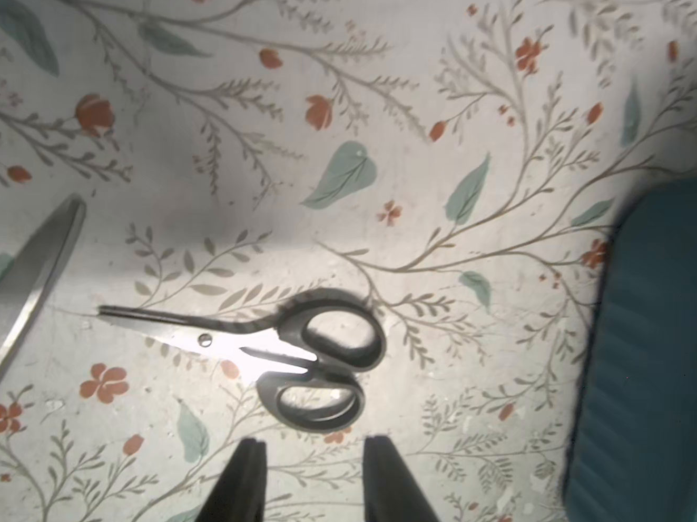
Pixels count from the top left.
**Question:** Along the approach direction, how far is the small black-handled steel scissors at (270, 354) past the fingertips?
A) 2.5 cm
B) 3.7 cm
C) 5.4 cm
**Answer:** C)

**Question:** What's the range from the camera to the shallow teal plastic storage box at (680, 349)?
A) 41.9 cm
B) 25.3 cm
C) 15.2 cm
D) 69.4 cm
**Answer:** C)

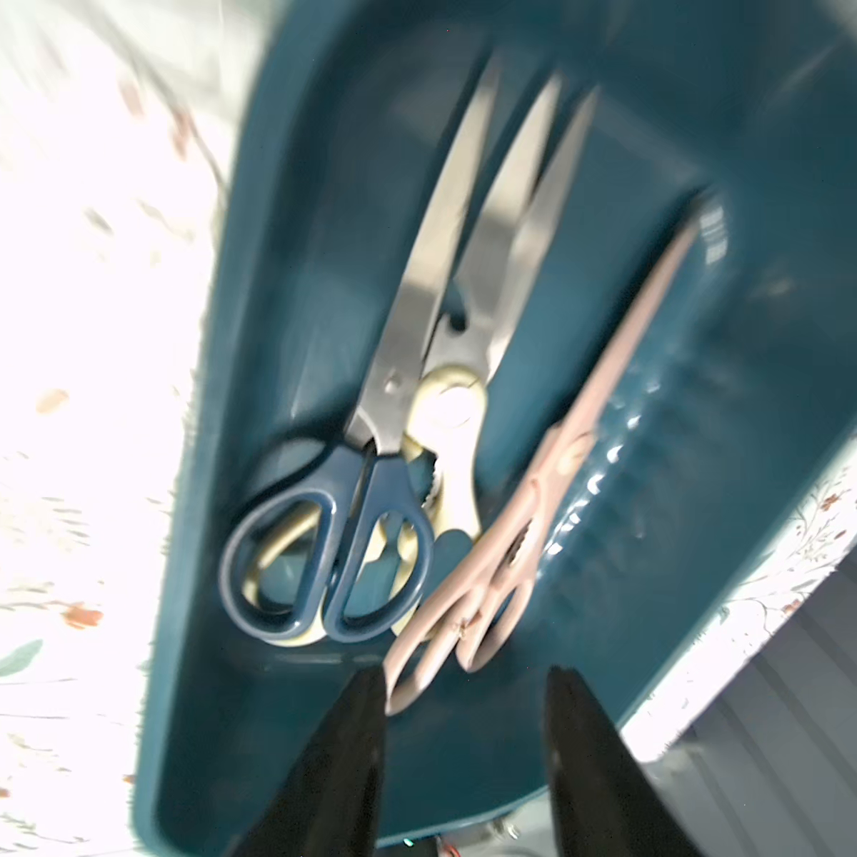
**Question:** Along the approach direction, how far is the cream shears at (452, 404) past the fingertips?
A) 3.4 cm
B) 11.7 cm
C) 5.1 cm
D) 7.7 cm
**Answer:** D)

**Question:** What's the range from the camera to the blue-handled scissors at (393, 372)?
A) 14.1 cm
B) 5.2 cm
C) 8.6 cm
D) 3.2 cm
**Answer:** A)

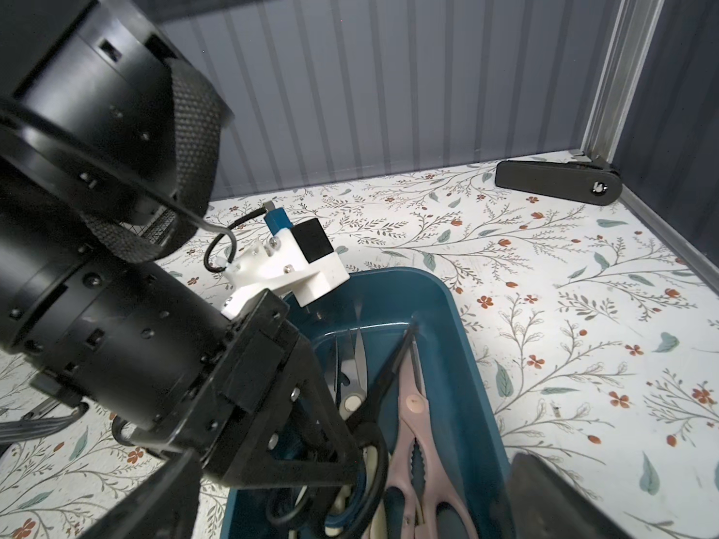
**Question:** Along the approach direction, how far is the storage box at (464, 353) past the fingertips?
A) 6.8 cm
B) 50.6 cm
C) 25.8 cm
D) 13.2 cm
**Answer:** D)

